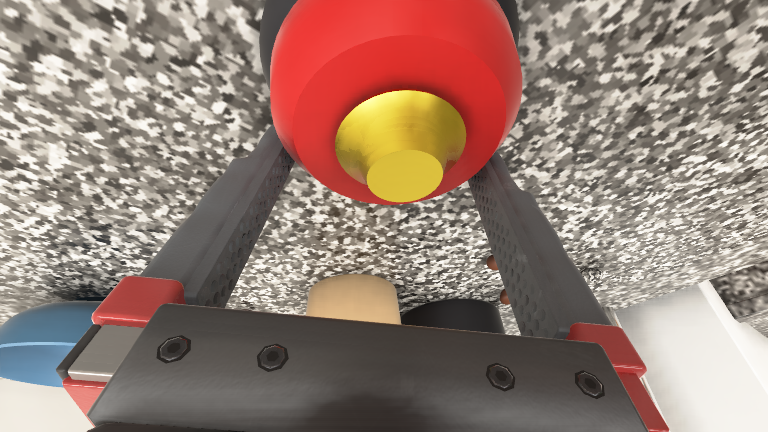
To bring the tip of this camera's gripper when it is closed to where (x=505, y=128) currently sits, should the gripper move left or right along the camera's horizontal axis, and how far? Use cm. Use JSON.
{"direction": "right", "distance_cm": 4.2}

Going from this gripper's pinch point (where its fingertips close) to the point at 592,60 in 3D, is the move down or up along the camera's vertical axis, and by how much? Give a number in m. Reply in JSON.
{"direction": "up", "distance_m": 0.040}

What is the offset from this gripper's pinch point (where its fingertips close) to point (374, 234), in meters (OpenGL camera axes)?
(-0.007, -0.043, -0.094)

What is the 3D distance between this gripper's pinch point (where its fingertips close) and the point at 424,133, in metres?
0.062

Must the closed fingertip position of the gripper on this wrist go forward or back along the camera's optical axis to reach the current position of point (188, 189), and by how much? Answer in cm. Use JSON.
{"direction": "forward", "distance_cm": 4.4}

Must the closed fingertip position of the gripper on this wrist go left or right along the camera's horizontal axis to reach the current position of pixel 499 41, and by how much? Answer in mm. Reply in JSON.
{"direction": "right", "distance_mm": 33}

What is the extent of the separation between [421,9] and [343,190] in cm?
7.0

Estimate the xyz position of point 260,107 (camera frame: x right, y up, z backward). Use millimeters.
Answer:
(-58, 51, -167)

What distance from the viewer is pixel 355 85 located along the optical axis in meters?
0.105

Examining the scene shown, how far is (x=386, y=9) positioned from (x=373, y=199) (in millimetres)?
72

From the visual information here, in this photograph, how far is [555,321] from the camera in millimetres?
84

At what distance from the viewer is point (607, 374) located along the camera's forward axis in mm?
61

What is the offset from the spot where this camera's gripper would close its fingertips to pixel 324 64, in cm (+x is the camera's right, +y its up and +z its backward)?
(-1.7, 1.3, 6.6)

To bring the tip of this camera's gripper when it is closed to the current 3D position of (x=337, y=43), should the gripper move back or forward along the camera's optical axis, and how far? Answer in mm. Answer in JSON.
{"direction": "back", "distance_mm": 69}

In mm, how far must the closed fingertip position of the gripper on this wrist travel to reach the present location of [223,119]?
80

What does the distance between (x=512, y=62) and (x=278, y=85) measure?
0.240ft

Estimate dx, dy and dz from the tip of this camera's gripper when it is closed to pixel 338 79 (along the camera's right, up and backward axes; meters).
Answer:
(-0.014, 0.010, 0.063)

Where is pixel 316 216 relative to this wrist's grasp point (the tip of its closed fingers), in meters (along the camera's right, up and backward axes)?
(-0.046, -0.030, -0.072)

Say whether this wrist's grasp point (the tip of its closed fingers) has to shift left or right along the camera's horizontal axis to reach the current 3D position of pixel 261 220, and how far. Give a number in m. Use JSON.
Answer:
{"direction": "left", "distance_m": 0.042}

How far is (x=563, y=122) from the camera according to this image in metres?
0.187
